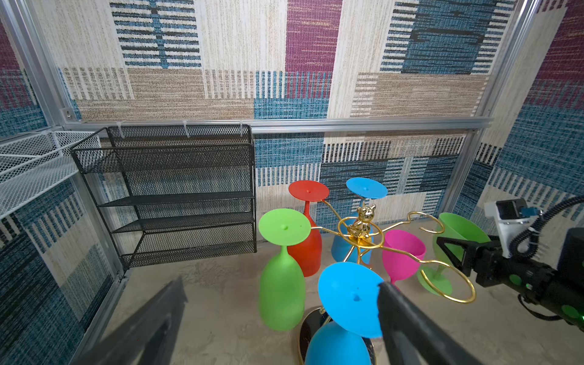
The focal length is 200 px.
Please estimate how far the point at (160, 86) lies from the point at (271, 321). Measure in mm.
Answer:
As the crow flies, the point at (160, 86) to the point at (271, 321) is 513 millimetres.
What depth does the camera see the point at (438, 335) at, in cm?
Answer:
The camera sees the point at (438, 335) at a depth of 6.6 centimetres.
